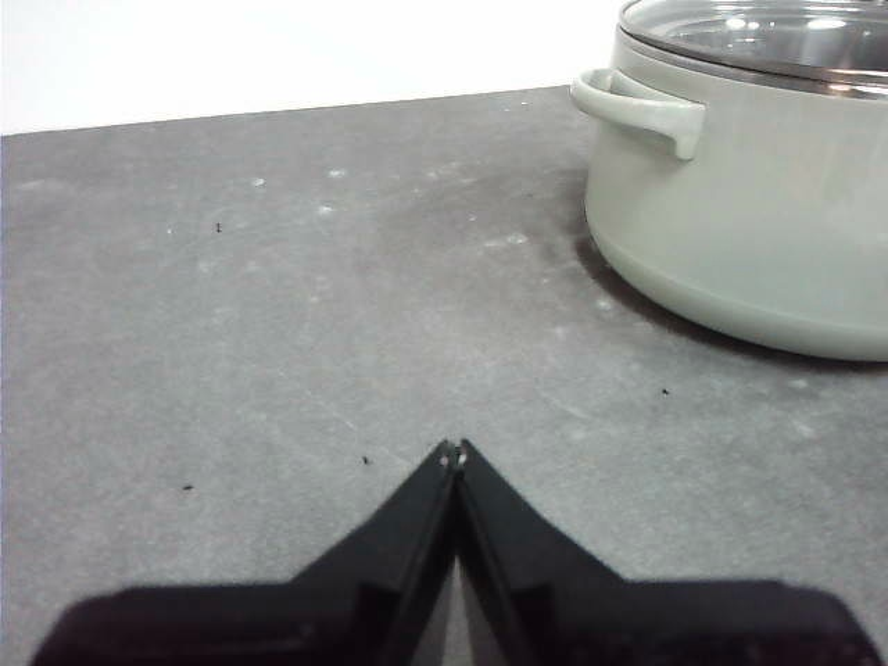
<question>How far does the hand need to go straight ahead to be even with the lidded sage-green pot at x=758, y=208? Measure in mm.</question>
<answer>roughly 160 mm</answer>
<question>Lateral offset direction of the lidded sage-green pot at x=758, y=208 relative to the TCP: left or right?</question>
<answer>right</answer>
